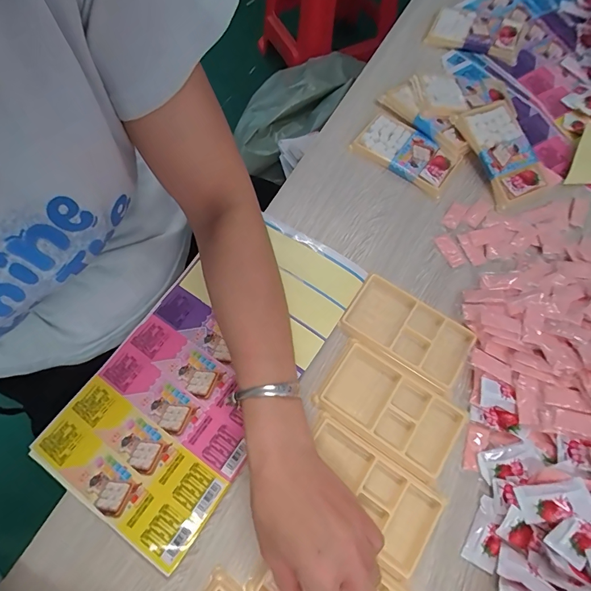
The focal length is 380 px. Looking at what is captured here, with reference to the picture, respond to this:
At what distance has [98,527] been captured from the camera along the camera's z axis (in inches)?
13.12

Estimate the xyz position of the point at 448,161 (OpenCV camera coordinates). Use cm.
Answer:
(20.0, -17.5, 49.9)

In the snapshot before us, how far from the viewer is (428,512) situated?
0.347 meters

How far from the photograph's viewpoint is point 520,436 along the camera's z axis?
1.187 ft

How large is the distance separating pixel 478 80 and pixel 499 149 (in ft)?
0.525

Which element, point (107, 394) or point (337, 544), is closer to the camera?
point (337, 544)

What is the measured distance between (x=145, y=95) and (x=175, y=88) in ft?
0.065

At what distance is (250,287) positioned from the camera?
0.313 m

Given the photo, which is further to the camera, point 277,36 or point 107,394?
point 277,36

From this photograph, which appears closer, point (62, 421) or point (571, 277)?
point (62, 421)

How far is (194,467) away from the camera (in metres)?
0.345

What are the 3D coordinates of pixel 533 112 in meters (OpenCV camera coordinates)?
(0.340, -0.261, 0.545)

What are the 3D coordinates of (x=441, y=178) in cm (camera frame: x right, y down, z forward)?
(18.7, -15.0, 48.7)

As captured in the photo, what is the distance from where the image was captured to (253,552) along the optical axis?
33.0cm

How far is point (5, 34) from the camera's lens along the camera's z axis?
17.1 cm

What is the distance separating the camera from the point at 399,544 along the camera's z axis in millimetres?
338

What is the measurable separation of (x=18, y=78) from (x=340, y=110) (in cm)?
41.7

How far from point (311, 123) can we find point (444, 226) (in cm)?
78.2

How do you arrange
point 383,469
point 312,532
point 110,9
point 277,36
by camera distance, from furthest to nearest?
point 277,36 > point 383,469 > point 312,532 > point 110,9

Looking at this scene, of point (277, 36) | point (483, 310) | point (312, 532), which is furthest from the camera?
point (277, 36)

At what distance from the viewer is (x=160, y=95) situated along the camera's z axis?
0.801 feet

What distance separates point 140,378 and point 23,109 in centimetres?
26.0

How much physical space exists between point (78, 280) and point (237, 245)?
17.1 cm
